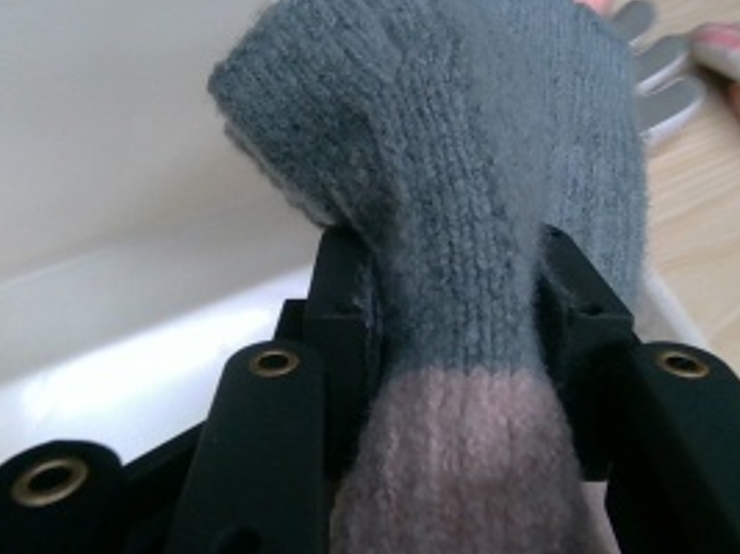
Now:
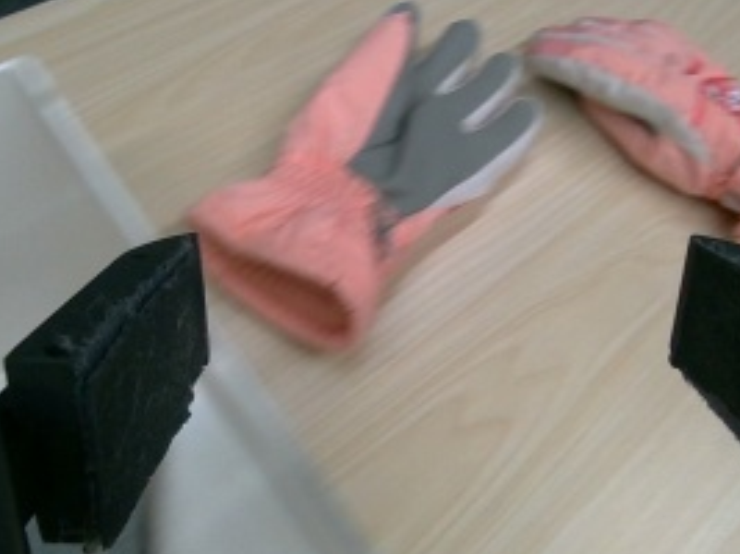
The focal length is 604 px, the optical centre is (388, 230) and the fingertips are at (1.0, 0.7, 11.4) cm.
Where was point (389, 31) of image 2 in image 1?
out of view
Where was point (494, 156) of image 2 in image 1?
[655, 124]
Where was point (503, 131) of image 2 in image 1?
[669, 101]
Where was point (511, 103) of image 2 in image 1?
[674, 81]
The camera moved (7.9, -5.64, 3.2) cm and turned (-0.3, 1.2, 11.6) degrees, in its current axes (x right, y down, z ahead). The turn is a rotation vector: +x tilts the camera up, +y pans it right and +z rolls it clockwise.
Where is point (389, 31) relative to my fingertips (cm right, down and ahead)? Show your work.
Match in image 1: out of view, so can't triangulate
Depth ≈ 31.7 cm
Right of the camera = (x - centre x) * depth / focal length = (389 - 388) * 31.7 / 604 = 0.1 cm
Down from the camera = (y - centre y) * depth / focal length = (31 - 230) * 31.7 / 604 = -10.4 cm
Offset = (right, down, depth) - fingertips = (0.1, -10.4, 31.7) - (1.0, 0.7, 11.4) = (-0.9, -11.1, 20.3) cm
Between the fingers? no
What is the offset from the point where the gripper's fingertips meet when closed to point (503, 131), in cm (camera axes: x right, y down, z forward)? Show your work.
Match in image 1: (669, 101)
Lens distortion: small
Without the rotation = (669, 101) rotated by (0.3, -1.2, -11.6) degrees = (623, 47)
Shift in x = 623 - 503 = 120 px
Pixels from centre = 623 - 388 = 235 px
Depth = (focal length * move right - pixels from centre * move ahead) / shift = (604 * 7.9 - 235 * 3.2) / 120 = (4771.6 - 752) / 120 = 4019.6 / 120 = 33.5 cm
Right of the camera = (x - centre x) * depth / focal length = (503 - 388) * 33.5 / 604 = 6.4 cm
Down from the camera = (y - centre y) * depth / focal length = (131 - 230) * 33.5 / 604 = -5.5 cm
Offset = (right, down, depth) - fingertips = (6.4, -5.5, 33.5) - (1.0, 0.7, 11.4) = (5.4, -6.2, 22.1) cm
Between the fingers? no
